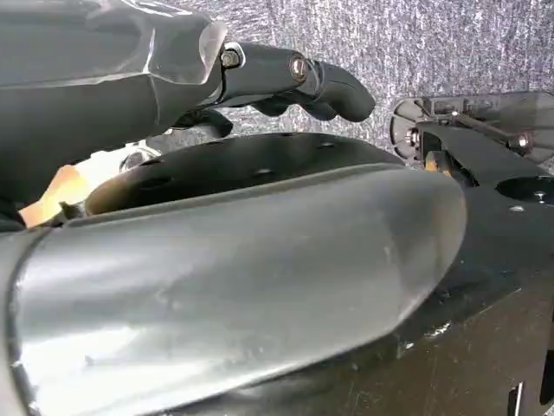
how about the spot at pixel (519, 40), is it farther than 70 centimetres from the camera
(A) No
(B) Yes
A
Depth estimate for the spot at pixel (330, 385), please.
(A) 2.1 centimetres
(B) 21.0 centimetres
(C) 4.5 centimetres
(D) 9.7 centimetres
D
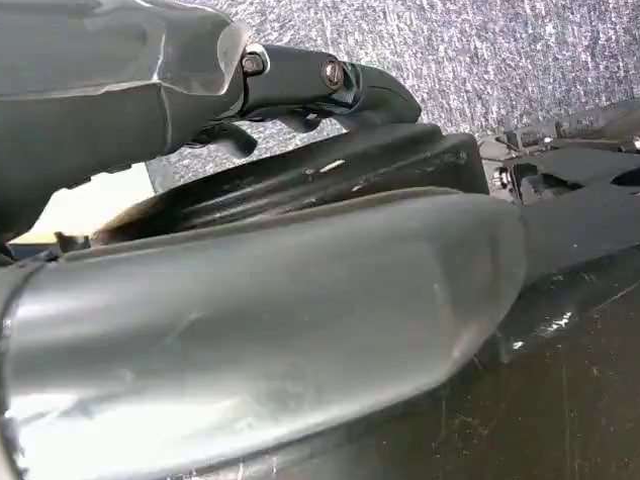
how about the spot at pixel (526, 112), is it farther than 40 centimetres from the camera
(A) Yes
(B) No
A
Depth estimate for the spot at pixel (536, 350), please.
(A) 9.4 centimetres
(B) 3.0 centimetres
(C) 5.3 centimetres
A
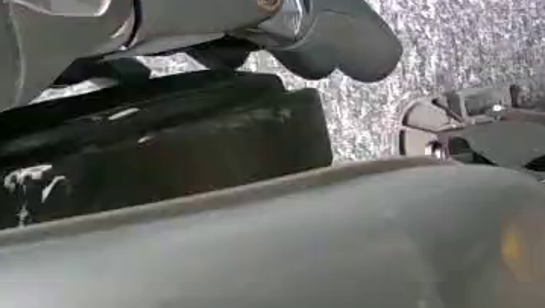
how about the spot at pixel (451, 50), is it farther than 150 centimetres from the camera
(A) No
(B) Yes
A
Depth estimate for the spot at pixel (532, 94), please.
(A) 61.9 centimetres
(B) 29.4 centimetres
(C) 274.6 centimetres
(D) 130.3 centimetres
A
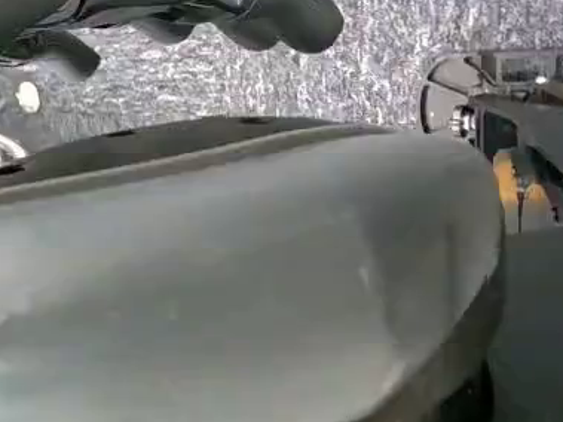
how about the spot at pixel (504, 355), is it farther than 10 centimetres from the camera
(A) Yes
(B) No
A
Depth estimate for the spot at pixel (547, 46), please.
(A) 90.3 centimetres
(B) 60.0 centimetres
B
